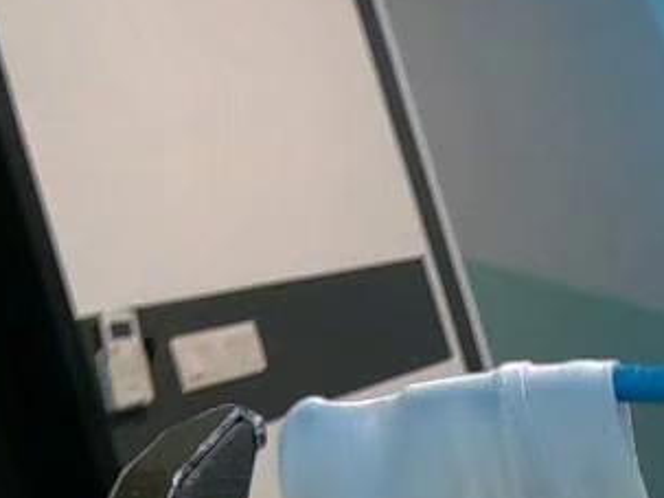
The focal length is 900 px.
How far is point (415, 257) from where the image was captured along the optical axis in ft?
4.689

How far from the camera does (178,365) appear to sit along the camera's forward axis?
3.739 feet

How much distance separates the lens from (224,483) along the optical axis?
93 millimetres

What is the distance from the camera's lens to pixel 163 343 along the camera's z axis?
3.746 feet

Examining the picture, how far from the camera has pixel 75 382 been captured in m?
1.041

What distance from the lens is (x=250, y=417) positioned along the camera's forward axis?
0.109 meters

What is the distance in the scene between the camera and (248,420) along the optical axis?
4.21 inches
